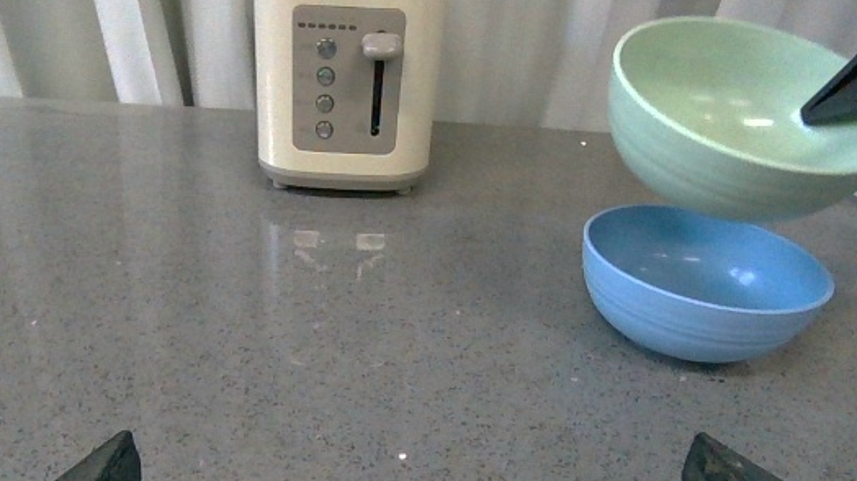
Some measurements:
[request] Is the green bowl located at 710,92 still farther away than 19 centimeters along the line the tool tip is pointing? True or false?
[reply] true
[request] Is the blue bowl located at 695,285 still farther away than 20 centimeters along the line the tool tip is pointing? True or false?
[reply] true
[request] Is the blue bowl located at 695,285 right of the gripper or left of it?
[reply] Pretty sure it's right.
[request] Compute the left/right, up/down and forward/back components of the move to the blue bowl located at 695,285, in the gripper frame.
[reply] You'd move 0.221 meters right, 0.124 meters down and 0.300 meters forward.
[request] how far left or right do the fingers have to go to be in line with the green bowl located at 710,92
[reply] My estimate is 0.211 meters right.
